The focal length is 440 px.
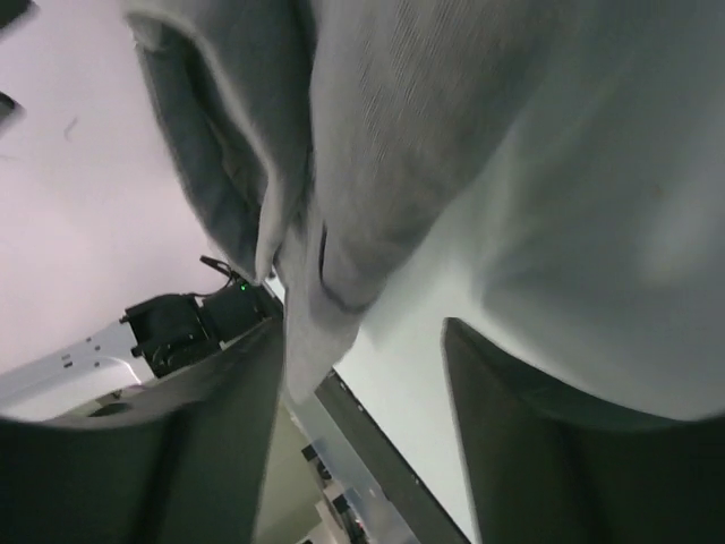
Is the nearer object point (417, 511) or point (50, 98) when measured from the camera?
point (417, 511)

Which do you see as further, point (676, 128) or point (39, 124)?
point (39, 124)

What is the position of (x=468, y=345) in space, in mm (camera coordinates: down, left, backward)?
(21, -28, -115)

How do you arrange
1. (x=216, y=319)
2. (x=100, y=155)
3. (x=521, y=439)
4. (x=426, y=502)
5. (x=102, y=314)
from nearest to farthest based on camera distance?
1. (x=521, y=439)
2. (x=426, y=502)
3. (x=216, y=319)
4. (x=100, y=155)
5. (x=102, y=314)

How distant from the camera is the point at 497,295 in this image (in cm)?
14.4

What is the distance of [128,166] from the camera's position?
681mm

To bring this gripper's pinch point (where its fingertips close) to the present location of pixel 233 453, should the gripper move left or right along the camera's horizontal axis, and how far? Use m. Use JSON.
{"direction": "left", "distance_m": 0.025}

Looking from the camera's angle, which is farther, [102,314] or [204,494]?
[102,314]

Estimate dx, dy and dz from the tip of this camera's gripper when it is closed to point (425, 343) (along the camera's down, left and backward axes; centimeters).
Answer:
(2.1, -3.2, -6.1)

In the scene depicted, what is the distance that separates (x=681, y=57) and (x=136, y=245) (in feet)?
2.65

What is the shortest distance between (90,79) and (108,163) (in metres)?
0.12

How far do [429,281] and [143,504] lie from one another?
13.5cm

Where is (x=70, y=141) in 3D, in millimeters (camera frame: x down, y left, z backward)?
(-173, 406, -619)

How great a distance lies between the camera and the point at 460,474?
0.823 feet

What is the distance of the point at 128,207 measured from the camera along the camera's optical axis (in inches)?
28.03

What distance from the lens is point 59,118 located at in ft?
1.96

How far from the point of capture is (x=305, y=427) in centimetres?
85.2

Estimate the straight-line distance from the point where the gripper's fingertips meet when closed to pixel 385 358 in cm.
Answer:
12.8

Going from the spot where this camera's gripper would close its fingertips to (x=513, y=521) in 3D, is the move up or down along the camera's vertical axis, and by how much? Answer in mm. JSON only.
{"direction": "down", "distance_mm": 30}

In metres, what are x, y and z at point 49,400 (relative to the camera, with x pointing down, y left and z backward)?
(0.137, 0.312, -0.439)

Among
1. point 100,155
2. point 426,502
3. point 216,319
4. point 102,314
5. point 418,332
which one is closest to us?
point 418,332

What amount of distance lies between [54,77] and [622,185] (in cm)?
69.7

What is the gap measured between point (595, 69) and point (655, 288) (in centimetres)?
4.8

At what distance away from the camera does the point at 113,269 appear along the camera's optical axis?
0.75 m

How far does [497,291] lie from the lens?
14.3 centimetres

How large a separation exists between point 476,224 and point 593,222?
0.04 m

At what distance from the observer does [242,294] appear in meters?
0.54
